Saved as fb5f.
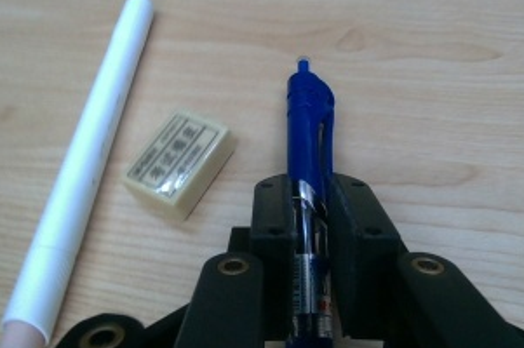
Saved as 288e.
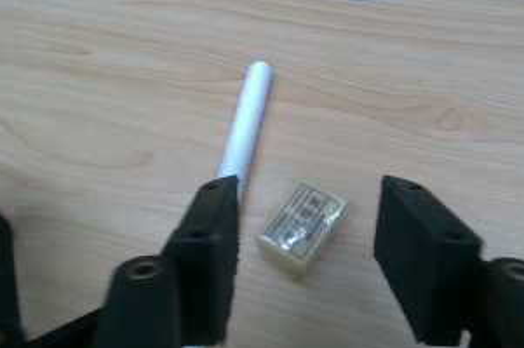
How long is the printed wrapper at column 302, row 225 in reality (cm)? 3
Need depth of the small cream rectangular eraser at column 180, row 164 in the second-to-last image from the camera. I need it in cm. 12
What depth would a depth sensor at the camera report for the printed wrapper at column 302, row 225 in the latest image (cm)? 14
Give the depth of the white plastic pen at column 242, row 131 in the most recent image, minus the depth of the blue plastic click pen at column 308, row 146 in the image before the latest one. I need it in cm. 6
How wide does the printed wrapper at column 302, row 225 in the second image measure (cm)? 2
